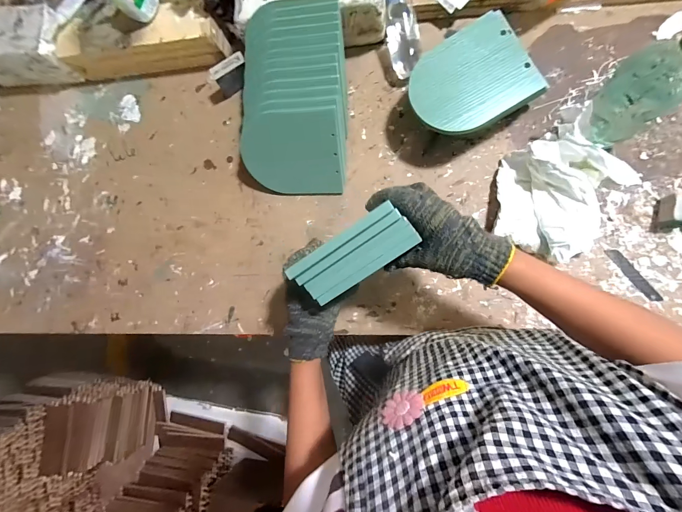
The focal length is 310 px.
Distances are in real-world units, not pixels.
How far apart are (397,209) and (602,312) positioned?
0.235 m

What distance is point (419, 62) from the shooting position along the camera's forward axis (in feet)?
1.615

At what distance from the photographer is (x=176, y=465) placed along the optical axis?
4.237 feet

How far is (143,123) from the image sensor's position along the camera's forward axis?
2.200ft

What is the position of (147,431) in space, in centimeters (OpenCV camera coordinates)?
(-86.4, 78.3, 139.7)

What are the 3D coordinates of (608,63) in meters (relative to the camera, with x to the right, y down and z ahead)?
(0.459, -0.330, 0.537)

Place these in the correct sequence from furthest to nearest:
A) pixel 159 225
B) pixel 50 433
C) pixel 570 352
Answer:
pixel 50 433
pixel 159 225
pixel 570 352

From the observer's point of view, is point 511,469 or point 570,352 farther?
point 570,352

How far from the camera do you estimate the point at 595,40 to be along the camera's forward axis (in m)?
0.552

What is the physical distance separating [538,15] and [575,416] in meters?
0.699

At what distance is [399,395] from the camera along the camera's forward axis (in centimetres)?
28.2

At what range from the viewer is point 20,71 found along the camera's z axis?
666 millimetres

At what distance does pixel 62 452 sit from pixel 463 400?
1.679 meters

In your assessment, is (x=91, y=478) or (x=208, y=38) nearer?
(x=208, y=38)

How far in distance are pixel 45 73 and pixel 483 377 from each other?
0.994 metres

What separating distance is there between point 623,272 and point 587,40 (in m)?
0.406

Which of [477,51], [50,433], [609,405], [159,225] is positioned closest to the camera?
[609,405]

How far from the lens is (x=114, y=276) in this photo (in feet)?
2.130

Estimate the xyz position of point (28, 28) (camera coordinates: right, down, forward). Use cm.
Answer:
(-61.3, -44.5, 61.3)

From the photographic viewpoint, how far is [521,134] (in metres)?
0.546

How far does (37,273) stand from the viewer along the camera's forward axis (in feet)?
2.242

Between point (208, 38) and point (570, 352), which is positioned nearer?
point (570, 352)

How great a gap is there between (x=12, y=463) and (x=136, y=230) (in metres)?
1.252
